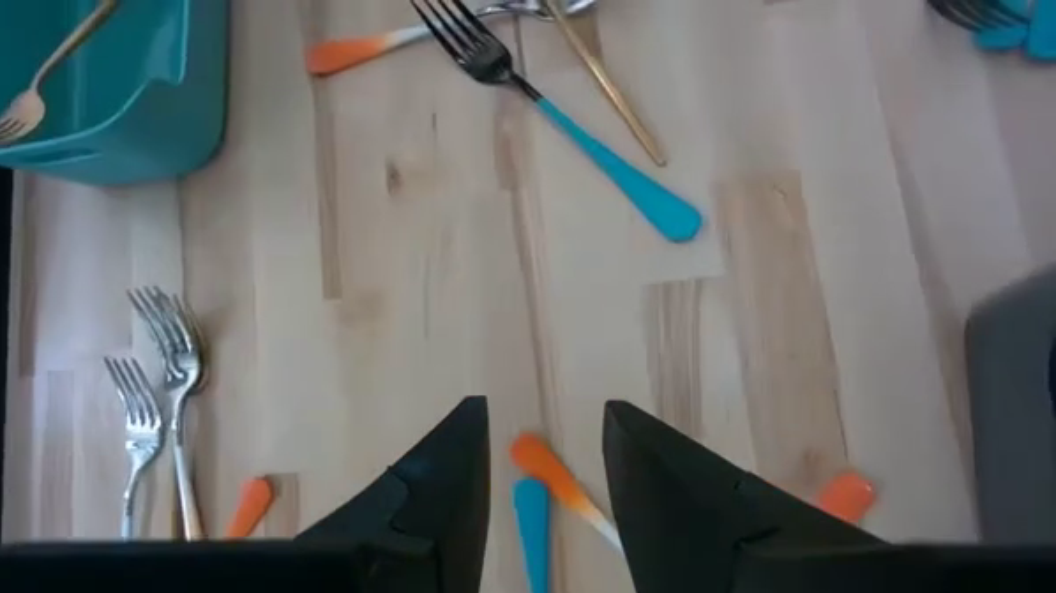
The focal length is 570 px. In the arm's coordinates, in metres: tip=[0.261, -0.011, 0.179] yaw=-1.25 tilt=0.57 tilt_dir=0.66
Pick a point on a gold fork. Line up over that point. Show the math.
Gold fork: at (22, 117)
Spot straight below the gripper: (594, 427)
Offset right in the picture ≈ -0.315 m
Offset up in the picture ≈ 0.175 m
Picture right, in the arm's axes = (cos(yaw), sin(yaw)) = (cos(-1.25), sin(-1.25)) = (0.315, -0.949)
Picture up, in the arm's axes = (-sin(yaw), cos(yaw)) = (0.949, 0.315)
Move = offset right × picture right + offset up × picture up = -0.315 × (0.315, -0.949) + 0.175 × (0.949, 0.315) = (0.067, 0.354) m
Target = tip + move = (0.261, -0.011) + (0.067, 0.354) = (0.328, 0.343) m
Distance to move = √(0.067² + 0.354²) = 0.360 m
Lined up before the move (within 0.02 m)? 0.360 ≥ 0.02, so no
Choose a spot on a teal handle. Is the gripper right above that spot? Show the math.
Teal handle: at (670, 212)
Spot straight below the gripper: (594, 427)
Offset right in the picture ≈ 0.044 m
Offset up in the picture ≈ 0.109 m
Picture right, in the arm's axes = (cos(yaw), sin(yaw)) = (cos(-1.25), sin(-1.25)) = (0.315, -0.949)
Picture up, in the arm's axes = (-sin(yaw), cos(yaw)) = (0.949, 0.315)
Move = offset right × picture right + offset up × picture up = 0.044 × (0.315, -0.949) + 0.109 × (0.949, 0.315) = (0.117, -0.007) m
Target = tip + move = (0.261, -0.011) + (0.117, -0.007) = (0.378, -0.018) m
Distance to move = √(0.117² + (-0.007)²) = 0.117 m
Lined up (within 0.02 m)? 0.117 ≥ 0.02, so no
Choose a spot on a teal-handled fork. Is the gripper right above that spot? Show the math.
Teal-handled fork: at (465, 37)
Spot straight below the gripper: (594, 427)
Offset right in the picture ≈ -0.065 m
Offset up in the picture ≈ 0.225 m
Picture right, in the arm's axes = (cos(yaw), sin(yaw)) = (cos(-1.25), sin(-1.25)) = (0.315, -0.949)
Picture up, in the arm's axes = (-sin(yaw), cos(yaw)) = (0.949, 0.315)
Move = offset right × picture right + offset up × picture up = -0.065 × (0.315, -0.949) + 0.225 × (0.949, 0.315) = (0.193, 0.133) m
Target = tip + move = (0.261, -0.011) + (0.193, 0.133) = (0.454, 0.122) m
Distance to move = √(0.193² + 0.133²) = 0.234 m
Lined up (within 0.02 m)? 0.234 ≥ 0.02, so no
